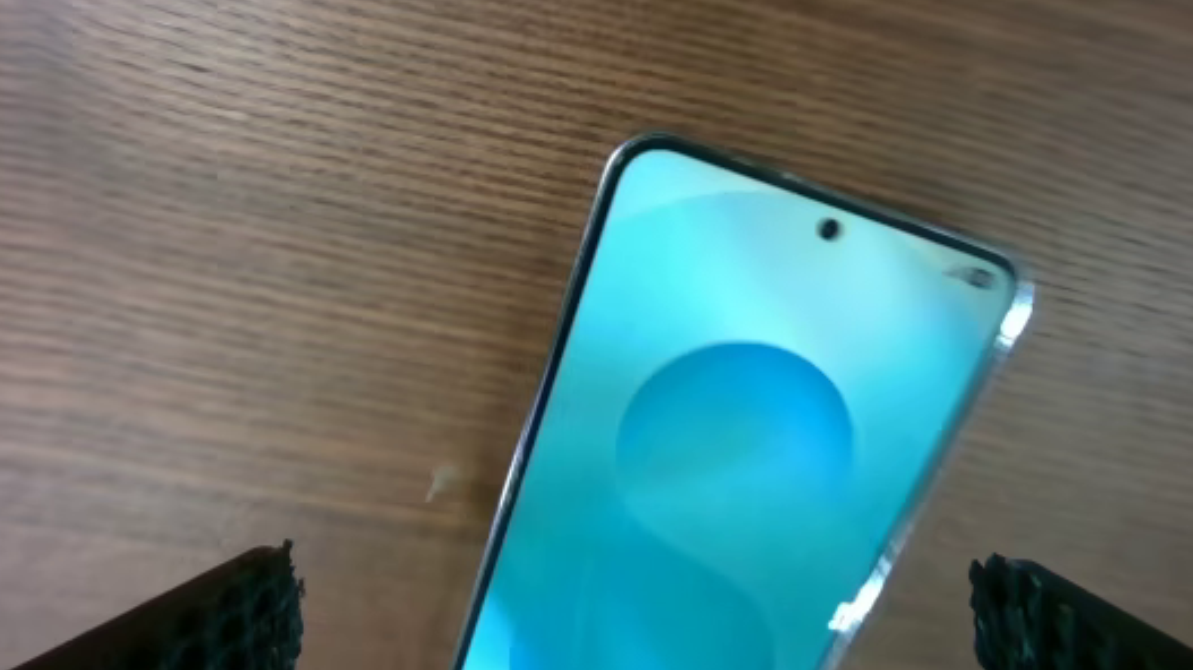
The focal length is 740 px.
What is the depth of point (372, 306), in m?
0.12
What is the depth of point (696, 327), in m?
0.12
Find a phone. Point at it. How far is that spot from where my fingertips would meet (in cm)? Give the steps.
Where the fingertips would meet: at (645, 592), depth ≈ 9.5 cm
Phone: at (791, 329), depth ≈ 12.0 cm
Ahead = object depth - fingertip depth = 12.0 - 9.5 = 2.5 cm
Right of the fingertips ≈ 2.3 cm
Down from the fingertips ≈ -3.4 cm
Straight-line distance = √(ahead² + right² + down²) = √(2.5² + 2.3² + (-3.4)²) = 4.8 cm
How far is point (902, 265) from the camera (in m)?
0.12
